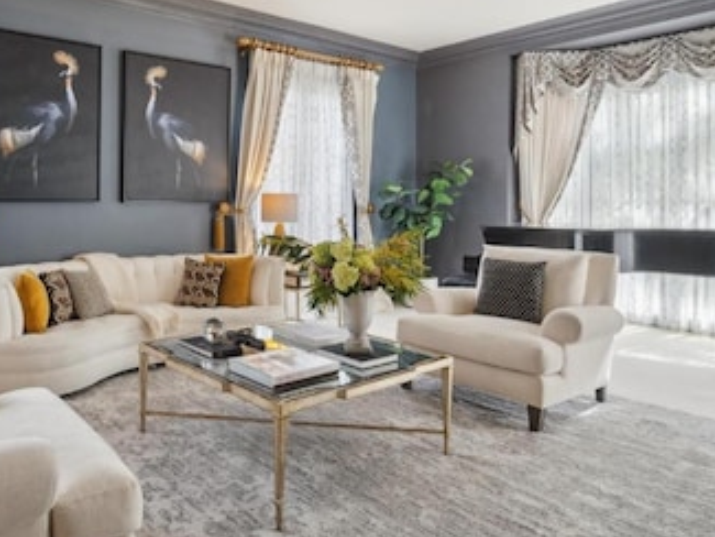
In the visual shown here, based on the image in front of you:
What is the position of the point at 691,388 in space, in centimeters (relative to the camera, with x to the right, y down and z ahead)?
(212, 76, 459)

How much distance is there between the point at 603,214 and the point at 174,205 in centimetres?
441

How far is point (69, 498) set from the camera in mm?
1475

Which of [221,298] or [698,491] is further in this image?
[221,298]

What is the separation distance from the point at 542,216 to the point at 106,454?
232 inches

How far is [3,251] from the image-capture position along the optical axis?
395 cm

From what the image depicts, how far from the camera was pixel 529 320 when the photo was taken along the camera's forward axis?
4040mm

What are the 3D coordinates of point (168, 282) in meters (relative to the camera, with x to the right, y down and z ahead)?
(-1.55, 0.11, 4.61)

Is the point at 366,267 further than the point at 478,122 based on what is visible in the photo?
No

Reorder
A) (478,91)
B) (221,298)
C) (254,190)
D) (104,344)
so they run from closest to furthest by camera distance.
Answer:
1. (104,344)
2. (221,298)
3. (254,190)
4. (478,91)

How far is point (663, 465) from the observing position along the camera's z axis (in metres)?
3.25

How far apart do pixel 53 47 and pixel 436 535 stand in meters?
4.07

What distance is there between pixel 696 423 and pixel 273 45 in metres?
4.34

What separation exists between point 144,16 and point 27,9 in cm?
101

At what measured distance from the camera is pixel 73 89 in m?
4.19

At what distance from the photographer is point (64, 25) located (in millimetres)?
4126

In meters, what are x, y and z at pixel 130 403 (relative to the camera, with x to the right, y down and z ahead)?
(-1.37, 0.81, 3.40)

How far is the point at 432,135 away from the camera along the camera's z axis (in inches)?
293

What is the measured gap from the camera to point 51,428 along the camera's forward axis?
73.9 inches

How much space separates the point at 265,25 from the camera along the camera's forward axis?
18.2ft

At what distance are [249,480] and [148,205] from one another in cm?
298

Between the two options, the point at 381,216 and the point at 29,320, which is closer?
the point at 29,320

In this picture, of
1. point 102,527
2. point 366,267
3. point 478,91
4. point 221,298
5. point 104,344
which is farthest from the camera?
point 478,91
